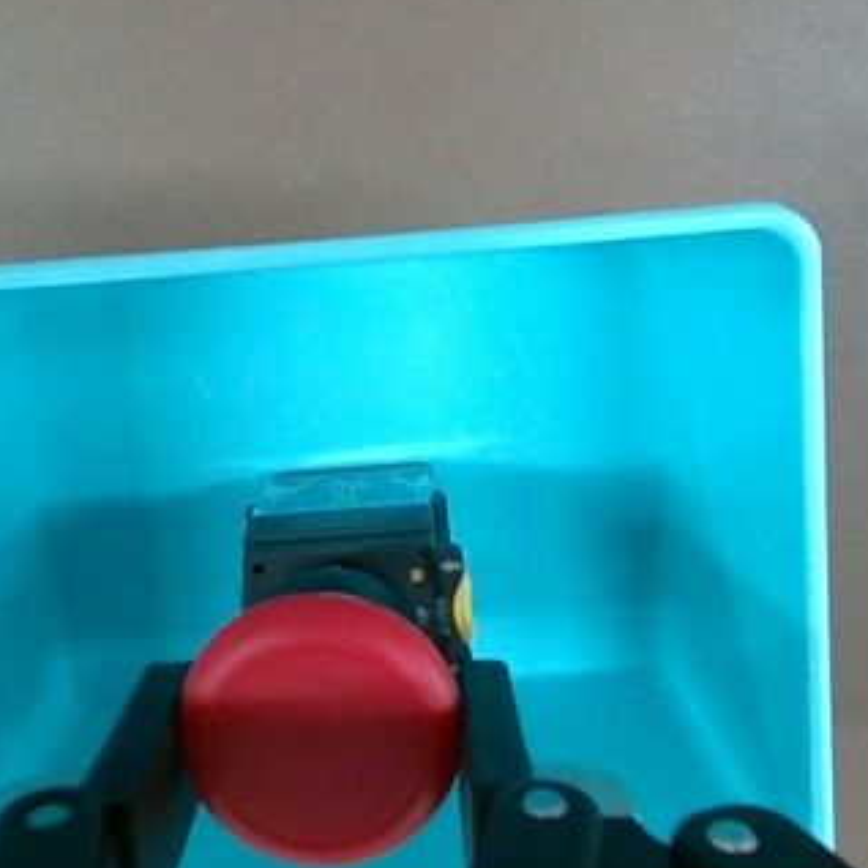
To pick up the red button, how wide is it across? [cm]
3.7 cm

